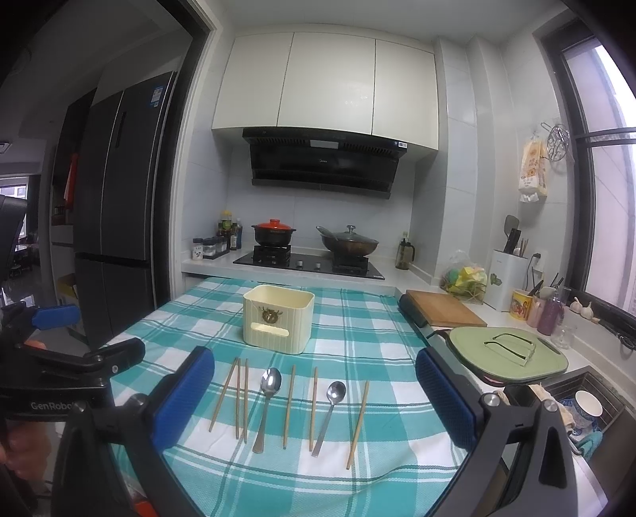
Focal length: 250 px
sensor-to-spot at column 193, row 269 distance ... 1.1 m
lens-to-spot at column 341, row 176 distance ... 1.4 m
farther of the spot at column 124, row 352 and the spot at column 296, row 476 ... the spot at column 296, row 476
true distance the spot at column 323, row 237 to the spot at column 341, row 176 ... 0.4 m
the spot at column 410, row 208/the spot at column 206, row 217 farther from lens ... the spot at column 410, row 208
